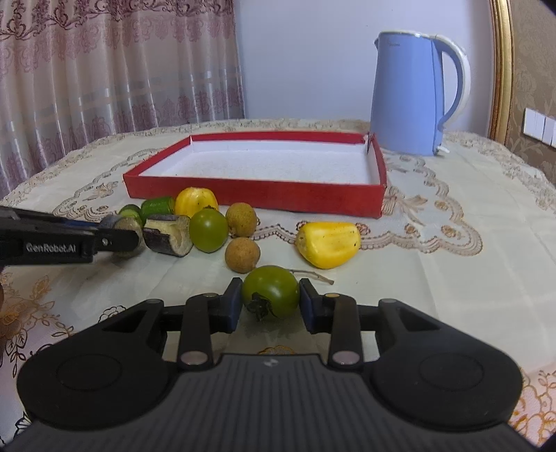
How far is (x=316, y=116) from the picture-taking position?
46.25 inches

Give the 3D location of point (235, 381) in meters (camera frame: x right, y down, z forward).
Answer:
(-0.008, 0.036, 0.050)

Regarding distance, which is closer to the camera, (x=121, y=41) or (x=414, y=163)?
(x=414, y=163)

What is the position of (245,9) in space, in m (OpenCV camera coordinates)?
(-0.136, -1.136, 1.034)

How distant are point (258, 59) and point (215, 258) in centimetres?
130.8

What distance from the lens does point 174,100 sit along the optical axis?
105.6cm

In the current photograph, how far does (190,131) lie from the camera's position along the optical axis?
0.611 metres

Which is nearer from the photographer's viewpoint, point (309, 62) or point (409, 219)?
point (409, 219)

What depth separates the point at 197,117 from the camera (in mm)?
1255

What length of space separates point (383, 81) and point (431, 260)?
36.3 centimetres

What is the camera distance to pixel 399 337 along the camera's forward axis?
0.062 meters

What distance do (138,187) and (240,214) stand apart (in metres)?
0.168

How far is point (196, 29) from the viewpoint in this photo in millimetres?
1008

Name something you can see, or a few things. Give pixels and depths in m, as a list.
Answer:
- red tray (254, 196): 0.259 m

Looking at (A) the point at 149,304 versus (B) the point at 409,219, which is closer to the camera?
(A) the point at 149,304

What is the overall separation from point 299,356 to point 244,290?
76 mm

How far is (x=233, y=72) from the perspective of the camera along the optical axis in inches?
49.88

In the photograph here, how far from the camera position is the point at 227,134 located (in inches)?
17.06
